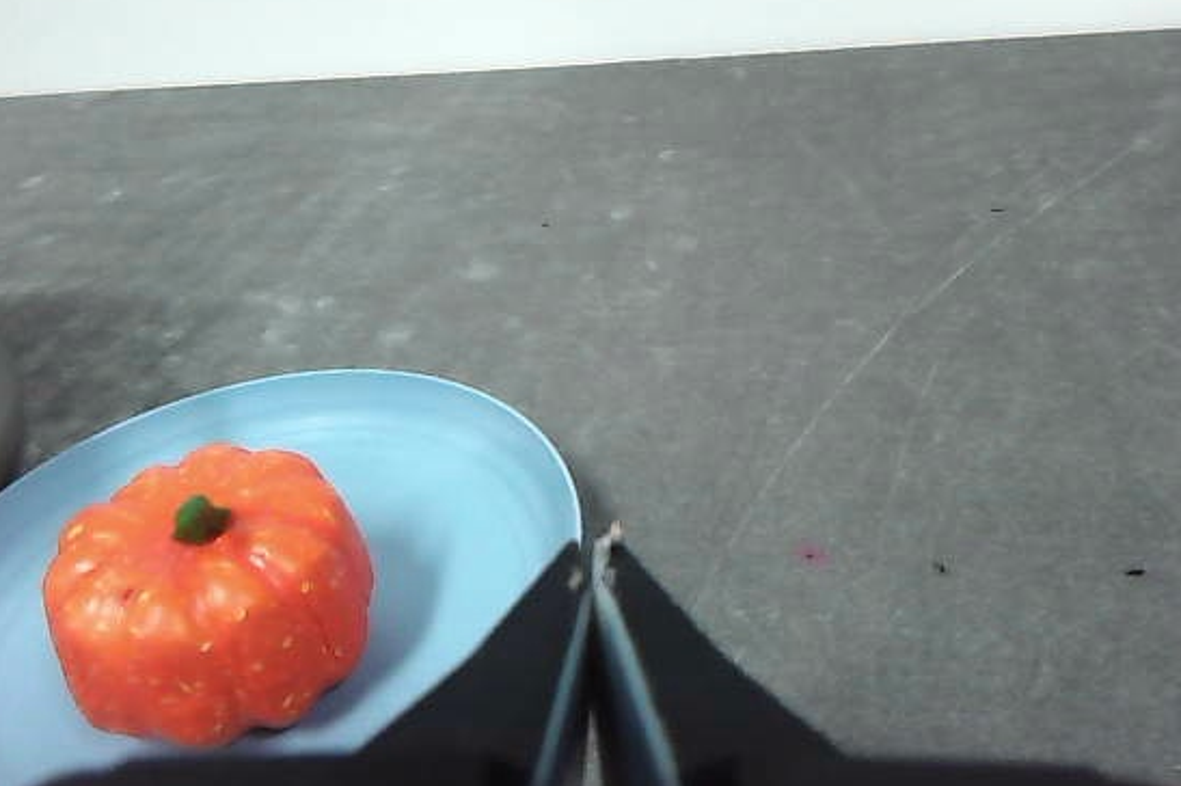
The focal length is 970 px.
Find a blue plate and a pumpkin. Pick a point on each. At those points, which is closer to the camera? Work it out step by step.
Blue plate: at (458, 491), depth ≈ 32.8 cm
Pumpkin: at (204, 592), depth ≈ 22.9 cm
Comparison: 22.9 < 32.8
Closer to the camera: pumpkin
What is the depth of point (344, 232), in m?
0.531
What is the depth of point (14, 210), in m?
0.605
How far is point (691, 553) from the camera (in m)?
0.301
